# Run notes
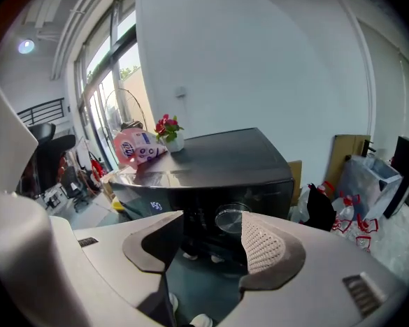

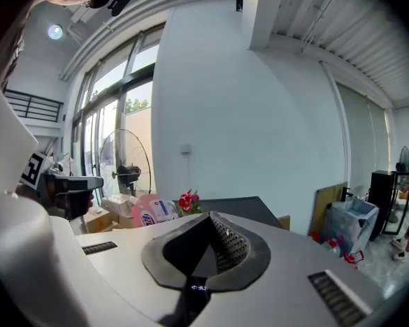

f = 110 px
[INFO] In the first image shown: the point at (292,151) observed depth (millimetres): 752
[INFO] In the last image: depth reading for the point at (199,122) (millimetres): 942
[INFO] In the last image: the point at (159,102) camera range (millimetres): 993
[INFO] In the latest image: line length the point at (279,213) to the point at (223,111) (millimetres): 1153
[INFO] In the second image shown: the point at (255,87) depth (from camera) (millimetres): 828
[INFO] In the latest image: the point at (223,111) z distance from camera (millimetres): 899
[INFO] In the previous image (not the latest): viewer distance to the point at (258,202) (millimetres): 152
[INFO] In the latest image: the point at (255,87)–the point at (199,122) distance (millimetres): 658
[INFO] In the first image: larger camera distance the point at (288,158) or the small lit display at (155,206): point at (288,158)
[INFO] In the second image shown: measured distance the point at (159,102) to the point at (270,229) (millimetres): 1281
